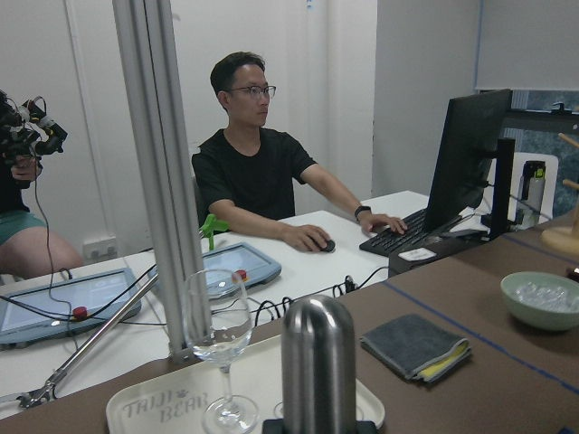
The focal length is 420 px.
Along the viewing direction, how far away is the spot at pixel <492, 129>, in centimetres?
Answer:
116.1
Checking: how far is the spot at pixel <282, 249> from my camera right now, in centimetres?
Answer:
129.3
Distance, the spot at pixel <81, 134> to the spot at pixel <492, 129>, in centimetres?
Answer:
200.8
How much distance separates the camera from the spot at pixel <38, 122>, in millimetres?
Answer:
1052
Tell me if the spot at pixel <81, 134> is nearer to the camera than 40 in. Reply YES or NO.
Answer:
NO
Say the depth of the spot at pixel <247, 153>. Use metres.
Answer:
1.597
